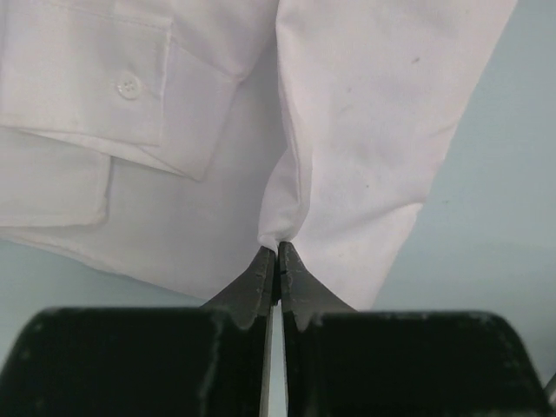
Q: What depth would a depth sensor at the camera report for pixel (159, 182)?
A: approximately 18.0 cm
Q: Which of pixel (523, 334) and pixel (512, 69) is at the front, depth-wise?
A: pixel (512, 69)
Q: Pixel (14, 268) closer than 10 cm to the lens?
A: no
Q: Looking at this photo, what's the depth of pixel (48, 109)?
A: approximately 16.4 cm
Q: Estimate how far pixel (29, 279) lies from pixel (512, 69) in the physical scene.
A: approximately 29.6 cm
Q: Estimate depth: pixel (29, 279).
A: approximately 21.4 cm
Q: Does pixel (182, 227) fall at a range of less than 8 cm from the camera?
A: no
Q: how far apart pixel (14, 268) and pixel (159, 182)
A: approximately 11.9 cm
